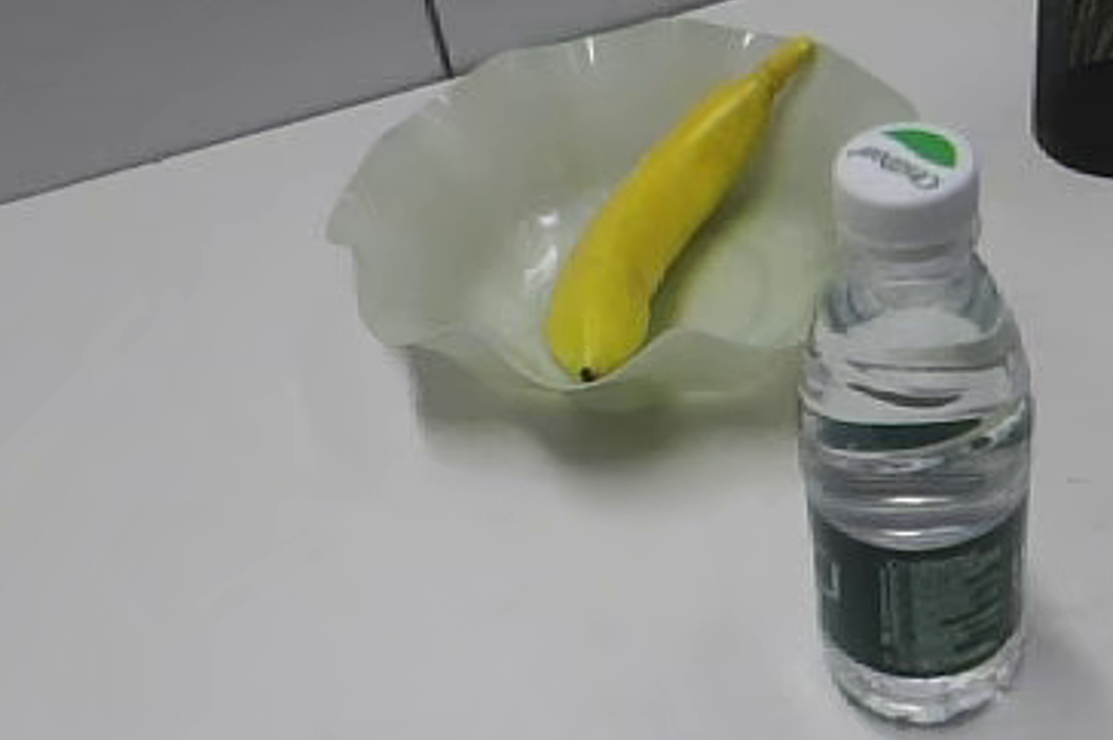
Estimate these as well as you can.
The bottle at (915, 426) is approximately 55 mm in width.
